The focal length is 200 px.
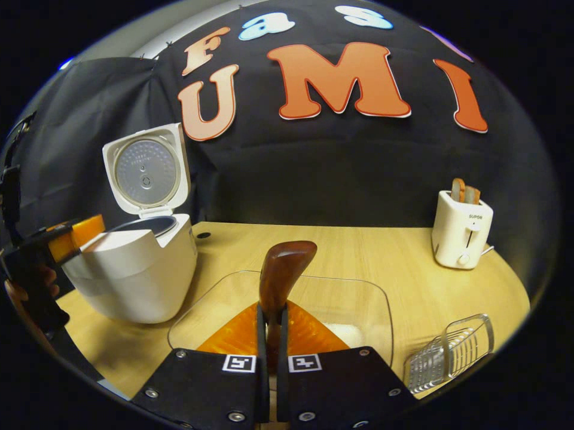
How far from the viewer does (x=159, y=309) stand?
219 mm

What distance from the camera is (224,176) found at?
26.05 inches

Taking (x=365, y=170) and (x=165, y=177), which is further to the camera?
(x=365, y=170)

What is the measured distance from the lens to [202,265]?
453 mm

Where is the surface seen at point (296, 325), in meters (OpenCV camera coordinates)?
(0.007, 0.078, 0.101)

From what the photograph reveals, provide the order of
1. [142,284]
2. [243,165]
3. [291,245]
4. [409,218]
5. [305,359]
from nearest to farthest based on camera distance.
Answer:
[305,359]
[291,245]
[142,284]
[409,218]
[243,165]

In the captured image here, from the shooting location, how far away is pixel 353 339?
20.7 centimetres

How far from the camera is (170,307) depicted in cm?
23.9

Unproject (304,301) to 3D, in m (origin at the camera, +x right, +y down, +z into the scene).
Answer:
(0.033, 0.170, 0.300)

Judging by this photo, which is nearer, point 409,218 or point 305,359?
point 305,359

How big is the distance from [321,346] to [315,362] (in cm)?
2.1

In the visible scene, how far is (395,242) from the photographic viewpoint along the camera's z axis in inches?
18.59

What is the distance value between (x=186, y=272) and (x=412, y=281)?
0.459 m

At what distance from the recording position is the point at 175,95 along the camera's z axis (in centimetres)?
53.4

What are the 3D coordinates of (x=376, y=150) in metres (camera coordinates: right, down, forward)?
(0.249, -0.200, 0.461)

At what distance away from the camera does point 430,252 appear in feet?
1.276

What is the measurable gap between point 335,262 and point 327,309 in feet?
0.532

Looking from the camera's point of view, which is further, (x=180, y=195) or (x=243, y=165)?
(x=243, y=165)

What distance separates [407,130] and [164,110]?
35.84 inches

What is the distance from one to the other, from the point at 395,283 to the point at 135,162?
66.0 centimetres

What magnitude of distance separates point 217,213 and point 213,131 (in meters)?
0.382

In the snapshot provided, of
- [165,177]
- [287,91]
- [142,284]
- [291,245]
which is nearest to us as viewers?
[291,245]

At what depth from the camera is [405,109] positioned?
1.201ft
